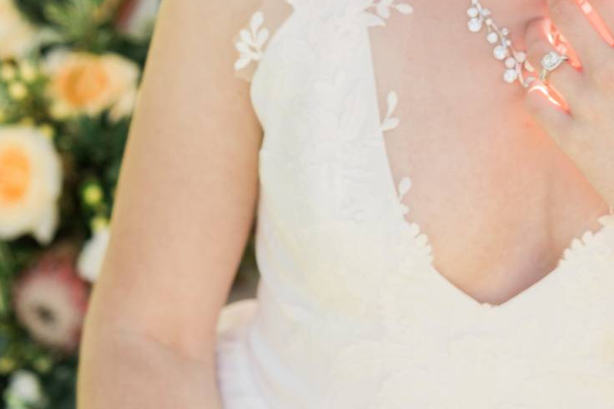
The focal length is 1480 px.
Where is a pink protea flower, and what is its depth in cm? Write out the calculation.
Location: (53, 299)
Opposite edges: (51, 248), (54, 349)
Size in the image = √((54 - 51)² + (349 - 248)²) = 101 px
Real size ≈ 8.1 cm
Depth = focal length · real size / size in the image = 1480 · 8.1 / 101 = 118.7 cm
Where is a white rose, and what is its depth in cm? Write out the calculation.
Location: (15, 183)
Opposite edges: (4, 126), (25, 233)
Size in the image = √((25 - 4)² + (233 - 126)²) = 109 px
Real size ≈ 8.6 cm
Depth = focal length · real size / size in the image = 1480 · 8.6 / 109 = 116.8 cm
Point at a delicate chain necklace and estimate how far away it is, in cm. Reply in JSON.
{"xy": [492, 28], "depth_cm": 95.3}
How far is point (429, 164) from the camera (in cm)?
92.5
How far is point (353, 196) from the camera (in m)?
0.91
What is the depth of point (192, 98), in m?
0.93
